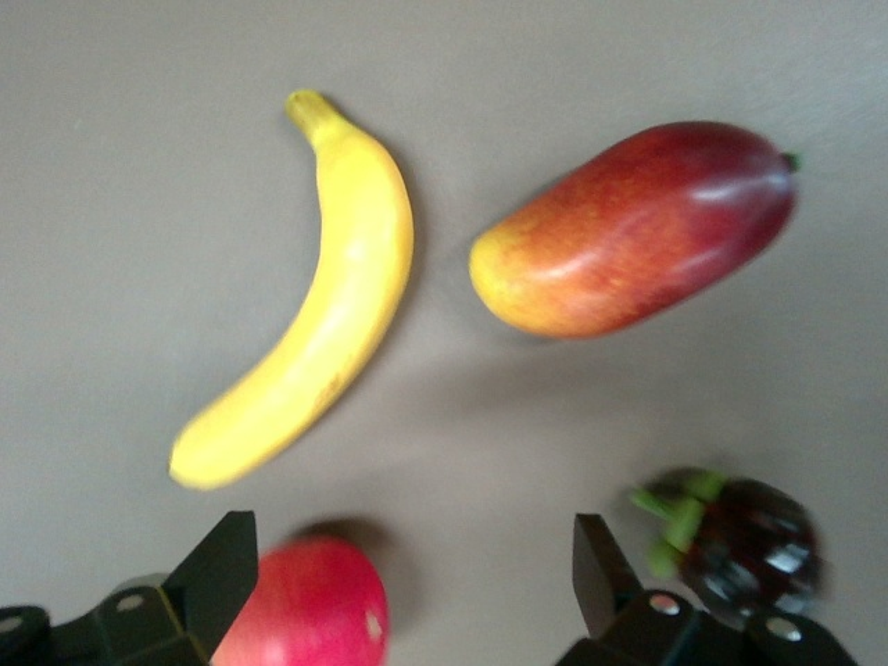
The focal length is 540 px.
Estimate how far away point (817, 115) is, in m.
0.220
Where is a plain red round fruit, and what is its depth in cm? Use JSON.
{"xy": [308, 612], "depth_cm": 22.2}
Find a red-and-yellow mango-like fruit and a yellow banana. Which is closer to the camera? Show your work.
Red-and-yellow mango-like fruit: at (637, 229), depth ≈ 18.1 cm
Yellow banana: at (317, 310), depth ≈ 22.0 cm
Comparison: 18.1 < 22.0
Answer: red-and-yellow mango-like fruit
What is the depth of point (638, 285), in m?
0.188
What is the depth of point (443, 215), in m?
0.245
